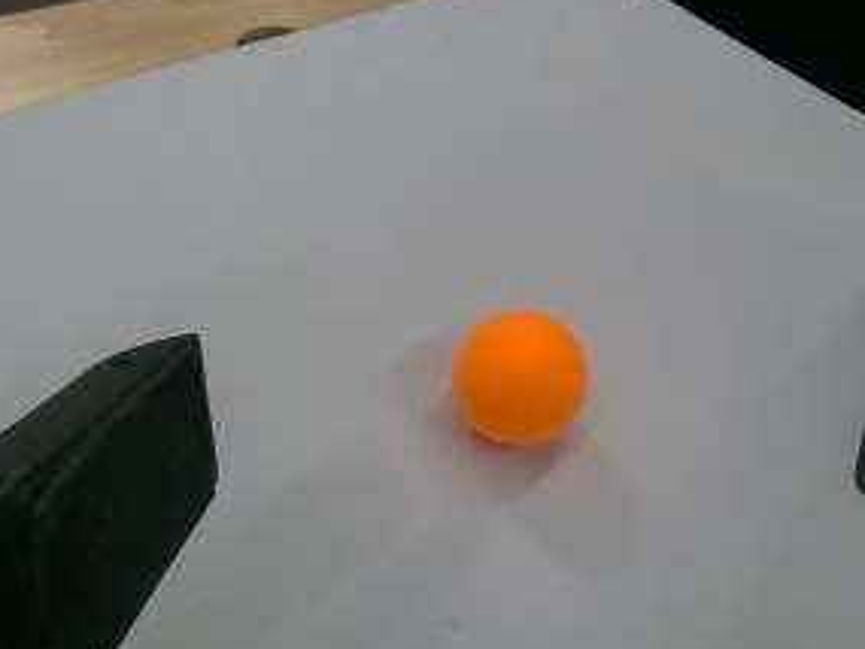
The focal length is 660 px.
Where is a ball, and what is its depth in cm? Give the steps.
Position in the image: (520, 377)
Edges: (520, 310), (520, 447)
Size in the image = 447 - 310 = 137 px
True size ~ 4.0 cm
Distance = focal length * true size / size in the image = 660 * 4.0 / 137 = 19.3 cm
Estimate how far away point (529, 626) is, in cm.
17.4
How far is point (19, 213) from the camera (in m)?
0.224
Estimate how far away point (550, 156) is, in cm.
30.6
